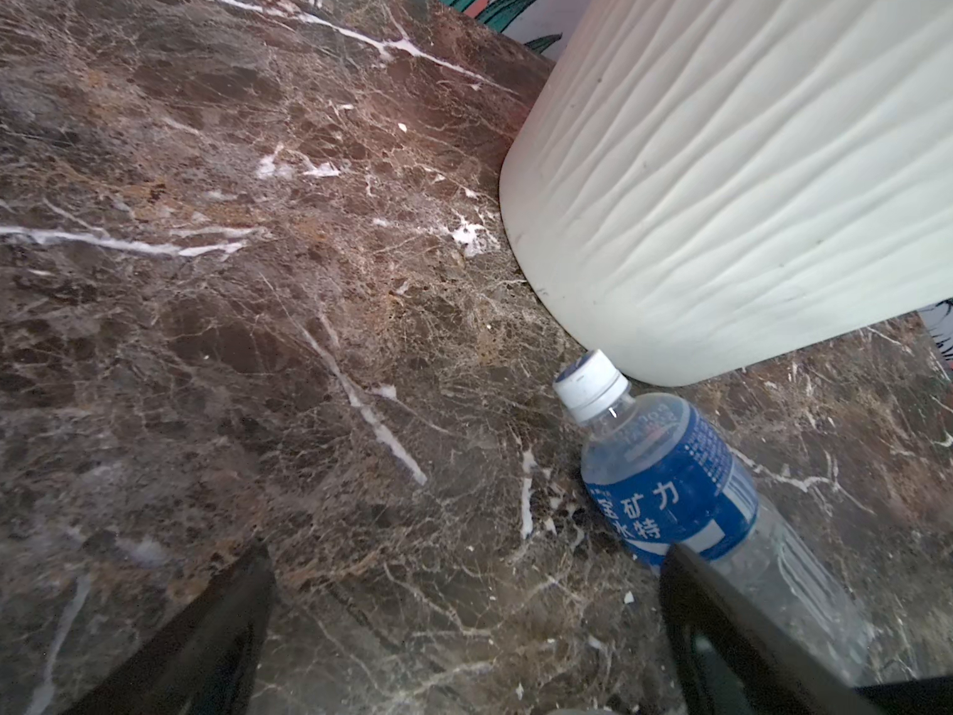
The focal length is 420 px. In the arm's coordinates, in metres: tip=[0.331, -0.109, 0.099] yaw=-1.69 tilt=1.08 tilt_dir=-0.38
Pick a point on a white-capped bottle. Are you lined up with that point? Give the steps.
White-capped bottle: at (662, 477)
Where the gripper would land if lowered straight down: (358, 584)
Error right in the picture ≈ 0.110 m
Error up in the picture ≈ 0.035 m
Picture right, in the arm's axes = (cos(yaw), sin(yaw)) = (cos(-1.69), sin(-1.69)) = (-0.119, -0.993)
Picture up, in the arm's axes = (-sin(yaw), cos(yaw)) = (0.993, -0.119)
Move = error right · picture right + error up · picture up = 0.110 · (-0.119, -0.993) + 0.035 · (0.993, -0.119) = (0.022, -0.113) m
New position = tip + move = (0.331, -0.109) + (0.022, -0.113) = (0.353, -0.222) m
Distance to move = √(0.022² + (-0.113)²) = 0.115 m
Lined up (within 0.02 m)? 0.115 ≥ 0.02, so no
